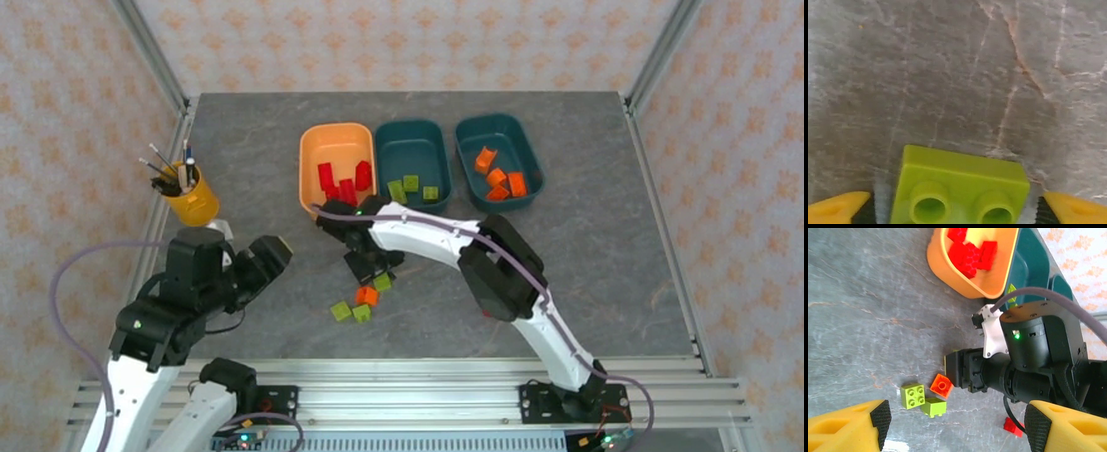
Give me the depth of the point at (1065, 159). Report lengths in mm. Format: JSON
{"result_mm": 95}

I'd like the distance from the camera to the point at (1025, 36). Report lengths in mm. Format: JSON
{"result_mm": 79}

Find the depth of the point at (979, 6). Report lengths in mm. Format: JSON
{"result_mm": 75}

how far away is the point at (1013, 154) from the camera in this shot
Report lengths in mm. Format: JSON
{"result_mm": 92}

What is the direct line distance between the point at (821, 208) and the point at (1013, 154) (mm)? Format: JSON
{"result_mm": 49}

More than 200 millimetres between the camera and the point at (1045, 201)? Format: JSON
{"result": false}

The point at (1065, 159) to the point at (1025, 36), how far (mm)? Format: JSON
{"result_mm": 37}

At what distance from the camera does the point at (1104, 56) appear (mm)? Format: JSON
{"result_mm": 83}

